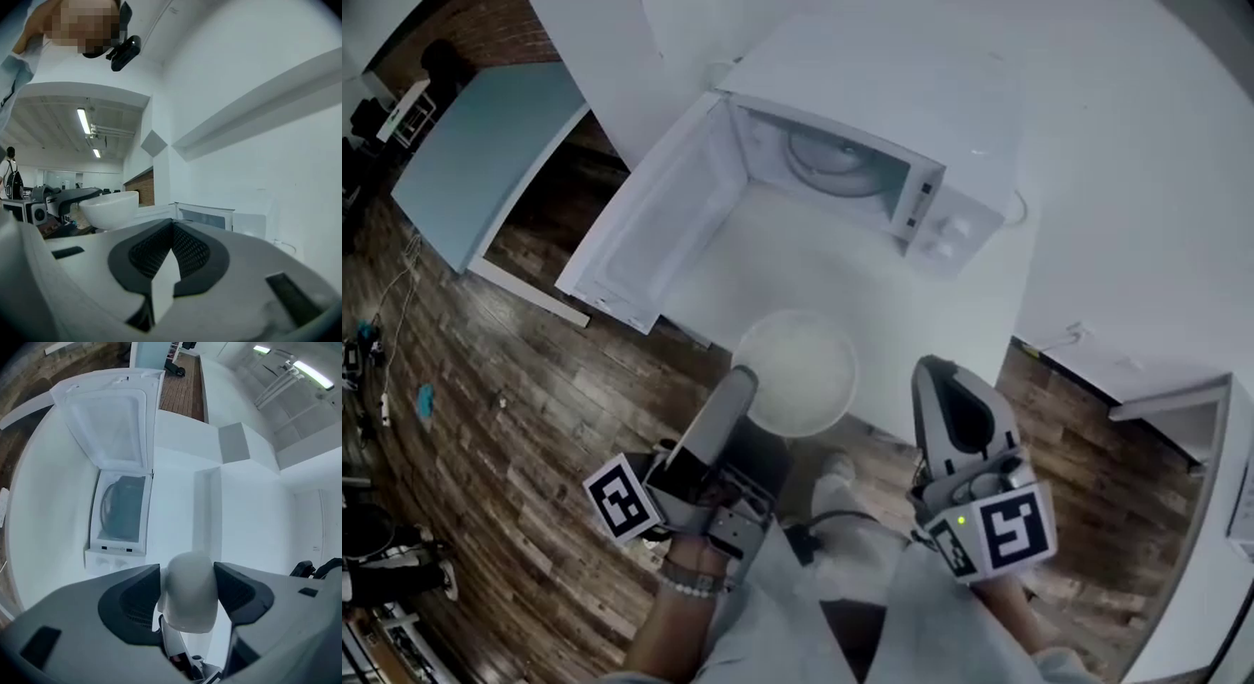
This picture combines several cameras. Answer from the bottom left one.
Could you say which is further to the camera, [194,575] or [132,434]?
[132,434]

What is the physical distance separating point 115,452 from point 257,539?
1.040 metres

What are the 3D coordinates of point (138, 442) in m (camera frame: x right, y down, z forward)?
(-0.094, -0.189, 0.253)

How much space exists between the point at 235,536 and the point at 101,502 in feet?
2.553

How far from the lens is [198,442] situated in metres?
0.614

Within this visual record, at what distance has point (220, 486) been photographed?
650mm

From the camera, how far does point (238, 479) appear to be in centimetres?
68.0

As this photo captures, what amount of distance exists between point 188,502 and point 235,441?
0.589 metres

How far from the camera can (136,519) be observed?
16.13 inches

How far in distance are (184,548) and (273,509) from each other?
0.971 meters

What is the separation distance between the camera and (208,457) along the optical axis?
61.5 centimetres

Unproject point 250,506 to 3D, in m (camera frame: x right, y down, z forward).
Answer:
(0.625, -0.051, 0.680)

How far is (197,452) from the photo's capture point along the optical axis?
60.2 centimetres

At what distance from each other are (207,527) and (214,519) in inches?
3.26

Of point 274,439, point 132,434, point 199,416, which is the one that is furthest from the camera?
point 274,439

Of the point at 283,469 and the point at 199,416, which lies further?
the point at 199,416

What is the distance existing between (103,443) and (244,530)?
2.926 feet

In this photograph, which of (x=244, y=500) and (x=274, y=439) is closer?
(x=244, y=500)

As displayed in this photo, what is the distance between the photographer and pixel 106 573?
33.8cm

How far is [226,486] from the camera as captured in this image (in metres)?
0.648

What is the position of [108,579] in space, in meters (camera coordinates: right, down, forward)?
(-0.048, 0.049, 0.067)

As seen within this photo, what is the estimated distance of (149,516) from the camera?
2.257 ft

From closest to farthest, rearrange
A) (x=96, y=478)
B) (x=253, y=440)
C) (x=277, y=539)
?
(x=96, y=478) < (x=253, y=440) < (x=277, y=539)
